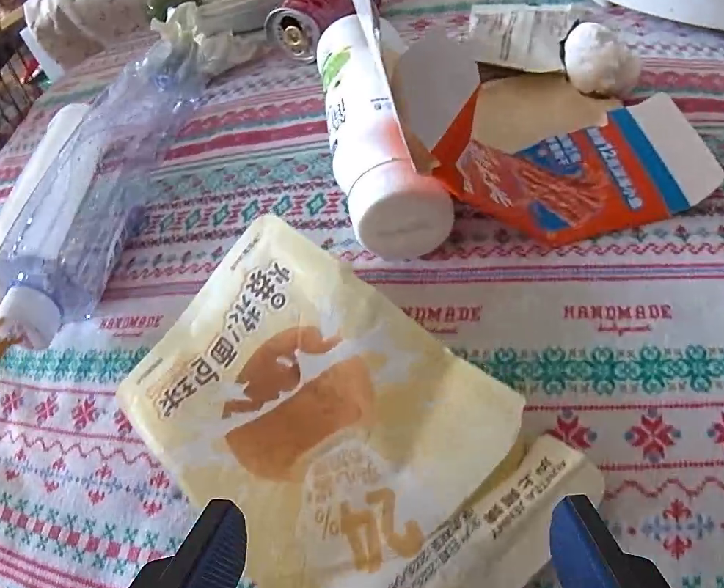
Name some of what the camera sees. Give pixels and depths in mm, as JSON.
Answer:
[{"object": "pale-yellow pouch", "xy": [341, 443], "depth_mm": 161}]

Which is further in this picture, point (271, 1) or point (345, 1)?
point (271, 1)

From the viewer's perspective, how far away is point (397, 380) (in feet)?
0.544

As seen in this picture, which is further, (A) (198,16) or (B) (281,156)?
(A) (198,16)

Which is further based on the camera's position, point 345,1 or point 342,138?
point 345,1

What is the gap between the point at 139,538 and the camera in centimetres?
17.5

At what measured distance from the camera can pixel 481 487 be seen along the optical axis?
0.487 feet

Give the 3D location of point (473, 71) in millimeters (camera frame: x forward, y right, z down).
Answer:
(195, 41, -86)

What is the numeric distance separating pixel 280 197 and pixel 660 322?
0.188 meters

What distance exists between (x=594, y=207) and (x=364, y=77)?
0.387ft

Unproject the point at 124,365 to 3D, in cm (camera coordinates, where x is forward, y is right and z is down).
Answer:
(23.3, -10.9, 3.0)

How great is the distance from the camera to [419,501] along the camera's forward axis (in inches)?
5.85

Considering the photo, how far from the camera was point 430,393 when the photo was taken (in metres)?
0.164

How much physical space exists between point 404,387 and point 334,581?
62 millimetres

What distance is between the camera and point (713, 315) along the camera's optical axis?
17.2cm

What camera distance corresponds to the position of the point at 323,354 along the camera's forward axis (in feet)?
0.565

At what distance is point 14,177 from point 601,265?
1.545 ft

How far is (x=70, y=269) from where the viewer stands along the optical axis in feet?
0.767
